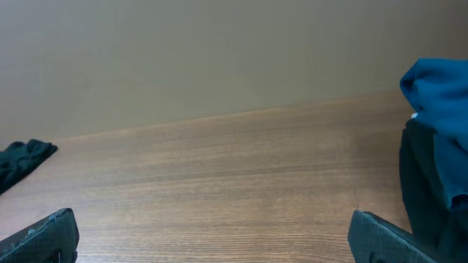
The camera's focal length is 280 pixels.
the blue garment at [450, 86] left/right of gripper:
Right.
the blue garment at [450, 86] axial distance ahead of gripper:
20.4 centimeters.
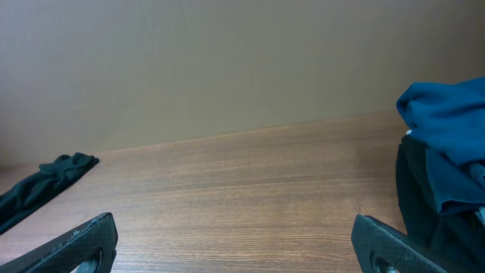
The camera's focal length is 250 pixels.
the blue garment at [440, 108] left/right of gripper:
Right.
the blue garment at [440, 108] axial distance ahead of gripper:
20.3 centimeters.
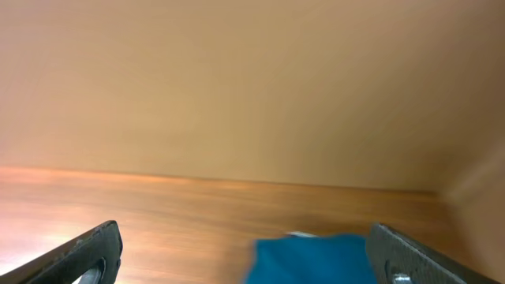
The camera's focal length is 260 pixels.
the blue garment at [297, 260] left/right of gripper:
Right.
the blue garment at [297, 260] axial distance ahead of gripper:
17.2 centimeters.
